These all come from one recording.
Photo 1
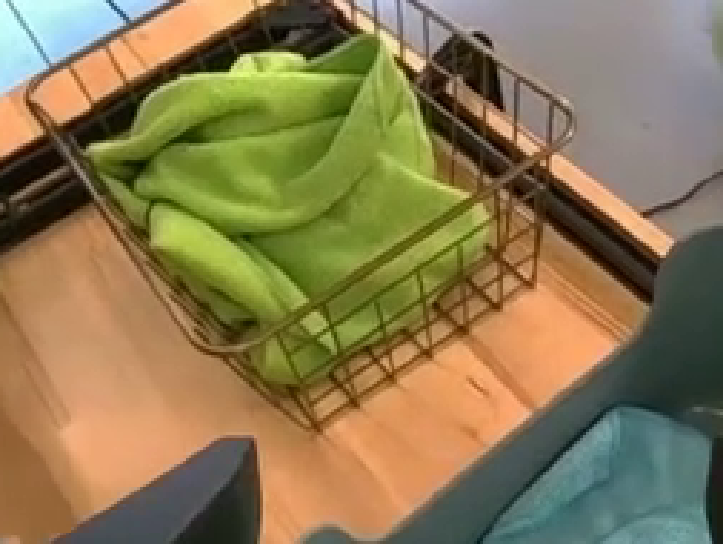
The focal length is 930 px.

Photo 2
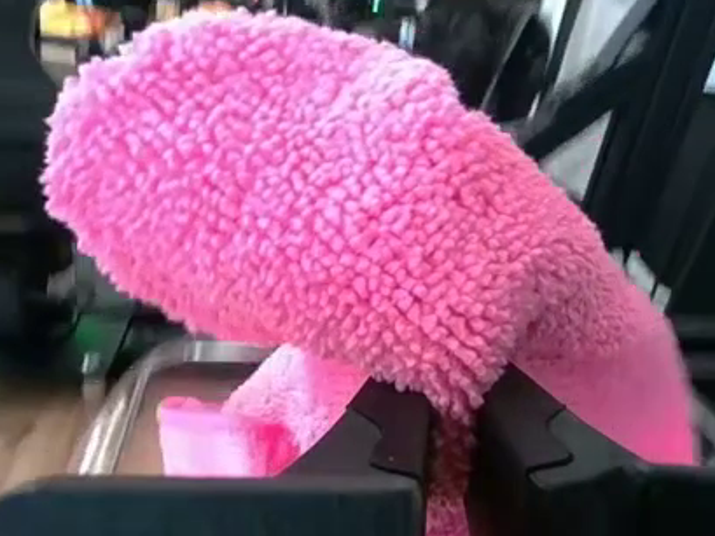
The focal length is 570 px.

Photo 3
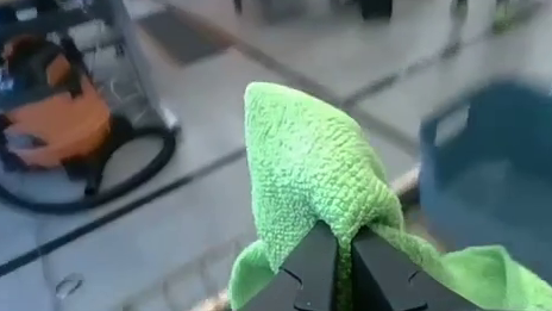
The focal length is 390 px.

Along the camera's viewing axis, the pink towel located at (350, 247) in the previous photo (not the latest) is 8.3 cm out.
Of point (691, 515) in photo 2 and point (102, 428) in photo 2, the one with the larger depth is point (102, 428) in photo 2.
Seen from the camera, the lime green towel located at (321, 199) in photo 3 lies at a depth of 10.0 cm.
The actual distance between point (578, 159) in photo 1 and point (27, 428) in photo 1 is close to 146.3 cm.
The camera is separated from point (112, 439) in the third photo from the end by 54.9 cm.
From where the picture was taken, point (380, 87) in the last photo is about 242.3 cm away.
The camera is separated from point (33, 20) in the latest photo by 205.4 cm.
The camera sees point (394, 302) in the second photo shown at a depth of 8.2 cm.
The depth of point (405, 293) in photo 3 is 6.4 cm.
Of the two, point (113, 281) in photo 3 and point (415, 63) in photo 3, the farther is point (415, 63) in photo 3.
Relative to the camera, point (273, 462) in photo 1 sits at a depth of 51.5 cm.
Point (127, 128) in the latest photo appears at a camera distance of 231.3 cm.
